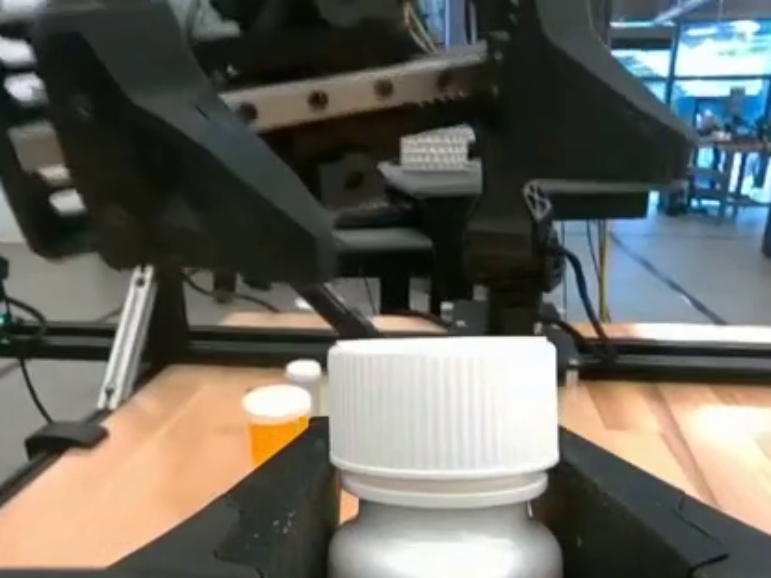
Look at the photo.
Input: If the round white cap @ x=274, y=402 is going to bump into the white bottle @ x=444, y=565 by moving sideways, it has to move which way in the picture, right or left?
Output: right
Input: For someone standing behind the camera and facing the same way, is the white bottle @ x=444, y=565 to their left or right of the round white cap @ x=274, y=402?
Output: right
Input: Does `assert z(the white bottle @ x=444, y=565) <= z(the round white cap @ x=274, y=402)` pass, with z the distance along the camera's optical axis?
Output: yes
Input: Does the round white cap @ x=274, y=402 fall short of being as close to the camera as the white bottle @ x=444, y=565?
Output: yes
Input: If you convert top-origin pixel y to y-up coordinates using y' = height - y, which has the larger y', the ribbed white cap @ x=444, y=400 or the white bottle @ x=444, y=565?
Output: the ribbed white cap
